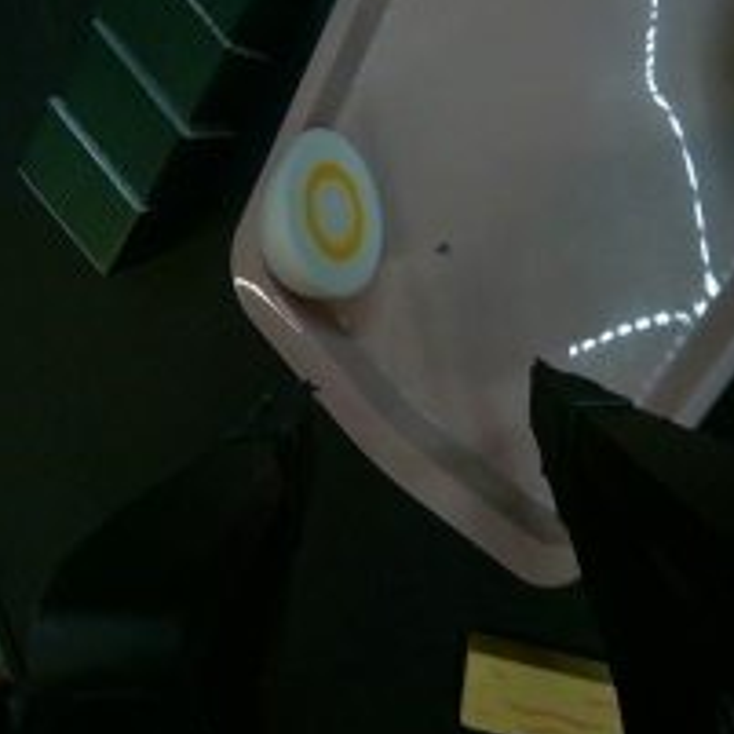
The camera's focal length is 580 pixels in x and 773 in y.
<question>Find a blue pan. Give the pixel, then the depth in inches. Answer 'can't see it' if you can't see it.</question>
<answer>can't see it</answer>
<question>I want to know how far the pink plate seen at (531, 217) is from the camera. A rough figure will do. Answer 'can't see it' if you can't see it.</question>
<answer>7 in</answer>
